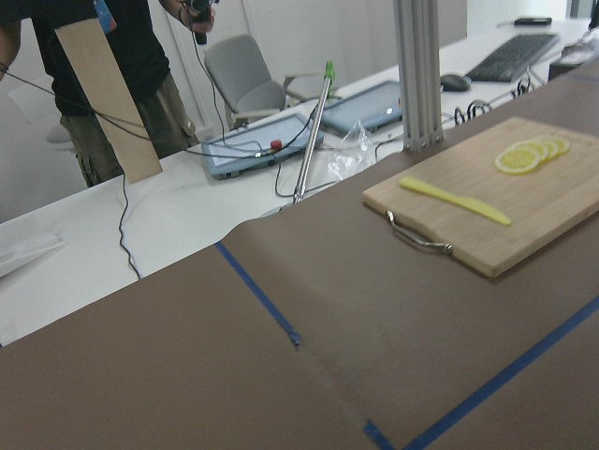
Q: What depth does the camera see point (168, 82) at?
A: 144.7 cm, roughly.
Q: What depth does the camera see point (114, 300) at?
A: 60.4 cm, roughly.
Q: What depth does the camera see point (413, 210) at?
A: 63.6 cm, roughly.
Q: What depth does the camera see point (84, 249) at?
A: 99.5 cm, roughly.
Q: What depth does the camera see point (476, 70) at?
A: 130.4 cm, roughly.
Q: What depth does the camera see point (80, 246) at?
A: 101.2 cm, roughly.
